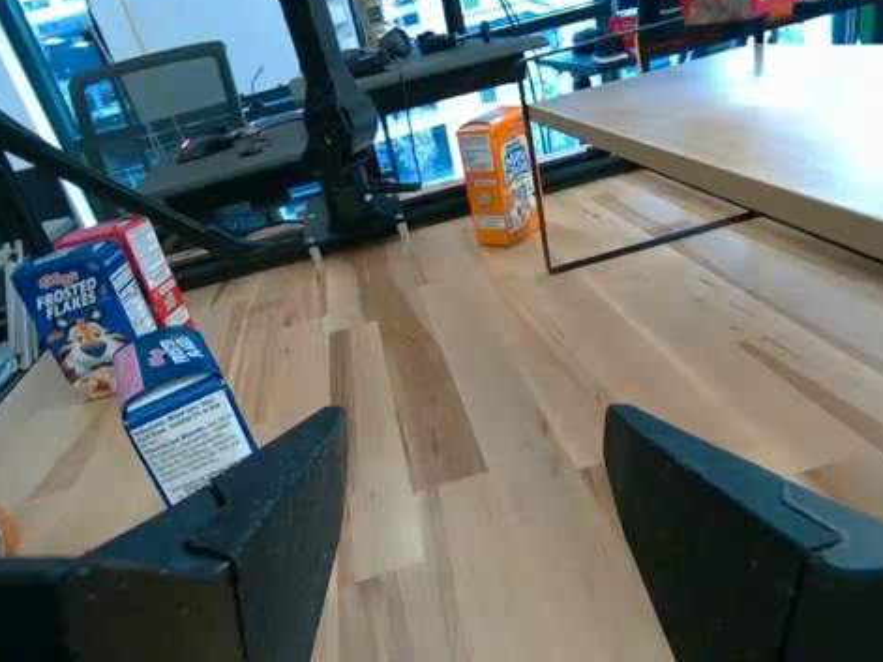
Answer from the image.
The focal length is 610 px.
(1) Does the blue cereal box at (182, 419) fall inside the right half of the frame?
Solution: No
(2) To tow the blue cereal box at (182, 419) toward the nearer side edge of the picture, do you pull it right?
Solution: No
